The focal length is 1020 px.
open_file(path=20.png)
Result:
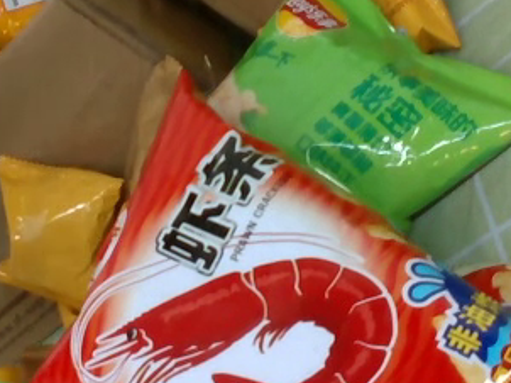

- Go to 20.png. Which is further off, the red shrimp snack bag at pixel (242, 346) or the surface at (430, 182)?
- The farther one is the surface at (430, 182).
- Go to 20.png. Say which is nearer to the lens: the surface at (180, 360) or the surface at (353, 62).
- I'd say the surface at (180, 360).
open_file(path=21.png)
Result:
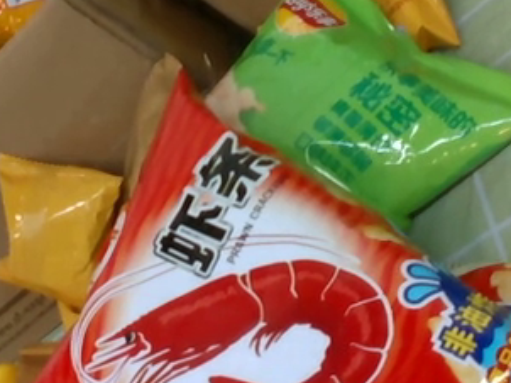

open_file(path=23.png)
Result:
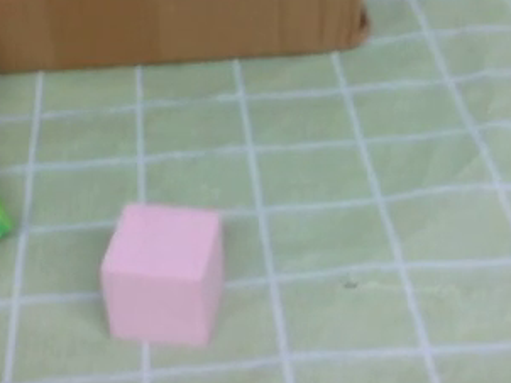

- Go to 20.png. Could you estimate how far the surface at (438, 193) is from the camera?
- The surface at (438, 193) sits about 17.0 inches away.
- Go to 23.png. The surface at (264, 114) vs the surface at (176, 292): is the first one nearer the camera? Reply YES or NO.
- NO
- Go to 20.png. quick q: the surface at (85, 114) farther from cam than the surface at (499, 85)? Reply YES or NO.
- YES
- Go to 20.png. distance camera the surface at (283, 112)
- Looks like 16.9 inches.
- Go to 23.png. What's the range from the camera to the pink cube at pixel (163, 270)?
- Somewhere near 13.9 inches.
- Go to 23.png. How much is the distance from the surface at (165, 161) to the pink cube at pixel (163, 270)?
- That's roughly 4.4 inches.
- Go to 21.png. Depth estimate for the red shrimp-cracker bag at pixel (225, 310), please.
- Looks like 13.8 inches.
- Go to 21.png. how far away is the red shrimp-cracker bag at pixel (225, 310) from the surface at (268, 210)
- approx 1.5 inches
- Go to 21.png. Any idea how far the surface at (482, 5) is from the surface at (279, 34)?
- Somewhere around 4.0 inches.
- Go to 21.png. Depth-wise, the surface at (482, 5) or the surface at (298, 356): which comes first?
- Looks like the surface at (298, 356).
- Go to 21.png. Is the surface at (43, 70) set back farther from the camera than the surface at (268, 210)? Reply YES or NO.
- YES
